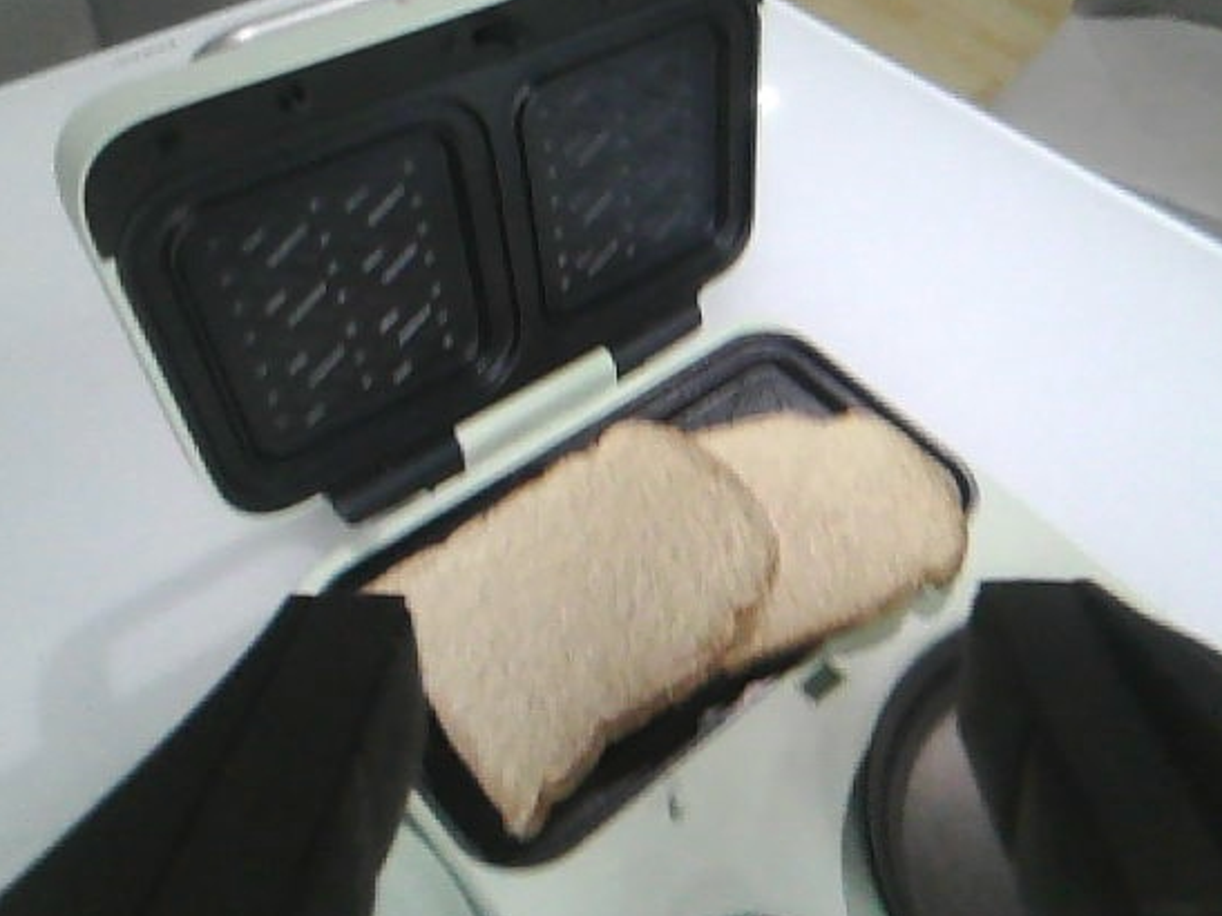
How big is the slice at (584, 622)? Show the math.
Real span ≈ 12.9 cm
Edge pixels: (437, 717), (759, 511)
Span in pixels = √((759 − 437)² + (717 − 511)²) = 382 px
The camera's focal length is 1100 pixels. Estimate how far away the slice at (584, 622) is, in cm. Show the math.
Depth = focal length × real span / span in pixels = 1100 × 12.9 / 382 = 37.1 cm
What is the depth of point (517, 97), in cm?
37.1
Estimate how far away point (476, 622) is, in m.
0.381
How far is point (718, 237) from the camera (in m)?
0.487
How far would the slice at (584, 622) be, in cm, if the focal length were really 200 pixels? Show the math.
Depth = focal length × real span / span in pixels = 200 × 12.9 / 382 = 6.8 cm
